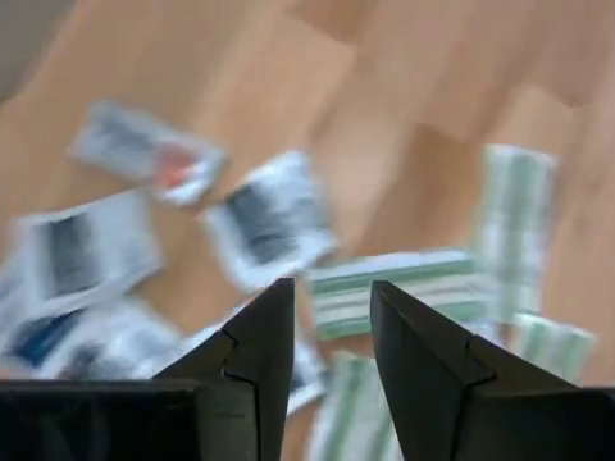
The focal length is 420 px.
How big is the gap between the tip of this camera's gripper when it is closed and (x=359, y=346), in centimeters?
9.2

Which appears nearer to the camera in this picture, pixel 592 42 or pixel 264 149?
pixel 264 149

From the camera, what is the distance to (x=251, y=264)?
0.629ft

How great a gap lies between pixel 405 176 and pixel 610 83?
13.0 centimetres

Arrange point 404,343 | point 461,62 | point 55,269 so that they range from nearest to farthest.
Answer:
point 404,343 → point 55,269 → point 461,62

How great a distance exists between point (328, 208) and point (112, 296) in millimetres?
107

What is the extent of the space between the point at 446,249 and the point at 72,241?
17.5 cm

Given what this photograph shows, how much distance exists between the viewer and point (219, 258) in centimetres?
19.2

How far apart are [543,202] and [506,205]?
0.82 inches

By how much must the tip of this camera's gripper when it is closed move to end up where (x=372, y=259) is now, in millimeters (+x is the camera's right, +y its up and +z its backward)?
(23, 6, -91)

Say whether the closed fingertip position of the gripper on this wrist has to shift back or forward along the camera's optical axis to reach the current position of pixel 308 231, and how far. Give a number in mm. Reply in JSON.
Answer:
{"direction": "forward", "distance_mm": 87}

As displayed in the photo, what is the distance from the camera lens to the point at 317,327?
192 millimetres

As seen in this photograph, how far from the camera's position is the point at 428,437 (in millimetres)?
72

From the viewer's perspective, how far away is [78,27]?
0.198 meters

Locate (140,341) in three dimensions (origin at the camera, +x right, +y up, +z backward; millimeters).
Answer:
(-74, -49, -181)

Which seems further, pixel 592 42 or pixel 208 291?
pixel 592 42

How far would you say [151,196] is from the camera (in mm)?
192

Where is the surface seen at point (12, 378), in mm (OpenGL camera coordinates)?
(-127, -64, -174)

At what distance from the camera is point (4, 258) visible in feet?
0.593

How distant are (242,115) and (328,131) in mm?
43

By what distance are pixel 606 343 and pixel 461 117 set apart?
0.136 m

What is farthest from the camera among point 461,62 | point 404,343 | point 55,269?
point 461,62

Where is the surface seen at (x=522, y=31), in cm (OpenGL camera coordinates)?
(11.7, 10.8, -22.7)

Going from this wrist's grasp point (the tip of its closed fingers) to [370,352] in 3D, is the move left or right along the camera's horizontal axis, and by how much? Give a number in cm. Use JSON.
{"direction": "right", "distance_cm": 2.2}

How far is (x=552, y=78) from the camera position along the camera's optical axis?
0.740ft

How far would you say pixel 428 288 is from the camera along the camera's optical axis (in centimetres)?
20.1
